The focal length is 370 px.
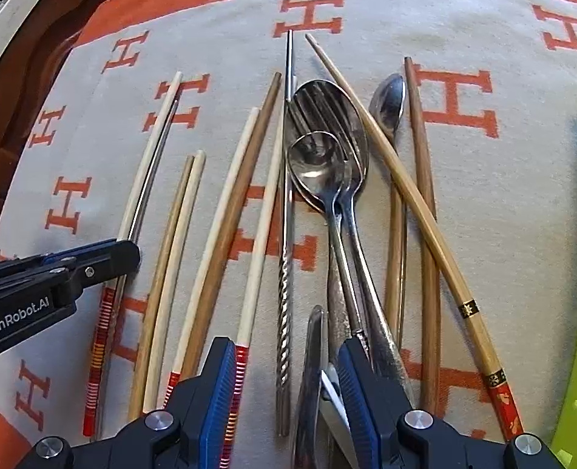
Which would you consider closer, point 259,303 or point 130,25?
point 259,303

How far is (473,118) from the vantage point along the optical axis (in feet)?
0.537

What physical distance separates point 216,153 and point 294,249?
0.254 ft

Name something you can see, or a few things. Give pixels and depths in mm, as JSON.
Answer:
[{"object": "fork", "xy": [343, 121], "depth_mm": 167}, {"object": "twisted steel chopstick", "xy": [283, 329], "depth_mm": 163}, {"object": "large metal spoon", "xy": [307, 448], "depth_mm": 132}]

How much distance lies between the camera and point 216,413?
0.088m

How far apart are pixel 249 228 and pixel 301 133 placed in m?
0.054

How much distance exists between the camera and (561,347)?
0.398 feet

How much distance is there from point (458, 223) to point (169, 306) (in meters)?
0.149

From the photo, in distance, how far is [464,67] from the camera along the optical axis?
0.173m

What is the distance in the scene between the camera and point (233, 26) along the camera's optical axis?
242 millimetres

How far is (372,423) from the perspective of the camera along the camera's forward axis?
2.97 inches

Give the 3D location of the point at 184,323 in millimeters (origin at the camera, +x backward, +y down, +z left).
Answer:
(-180, 45, 53)

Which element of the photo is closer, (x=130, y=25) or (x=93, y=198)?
(x=93, y=198)

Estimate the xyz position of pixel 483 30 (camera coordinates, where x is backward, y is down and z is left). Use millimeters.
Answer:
(-176, -124, -116)

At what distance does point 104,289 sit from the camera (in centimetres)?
20.9

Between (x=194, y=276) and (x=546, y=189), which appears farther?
(x=194, y=276)

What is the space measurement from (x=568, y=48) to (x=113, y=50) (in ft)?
1.203

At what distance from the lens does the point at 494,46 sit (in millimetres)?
171
